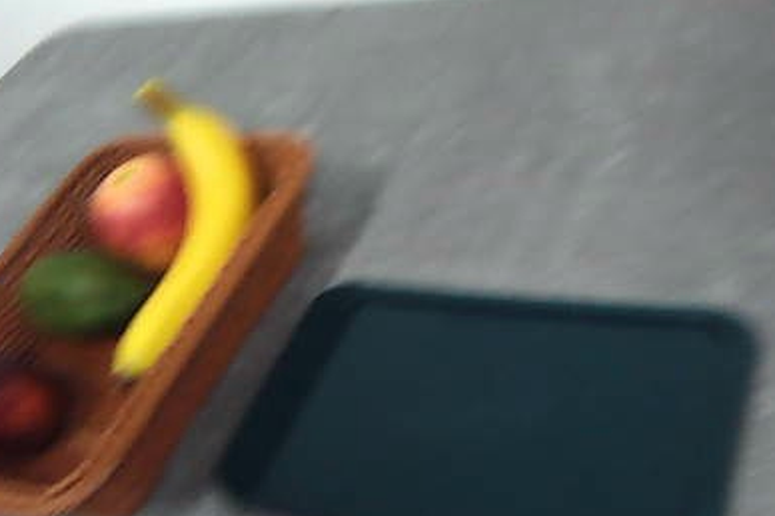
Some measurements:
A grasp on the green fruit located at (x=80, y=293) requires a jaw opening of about 5.2 cm.
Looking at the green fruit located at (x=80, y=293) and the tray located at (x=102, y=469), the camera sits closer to the tray.
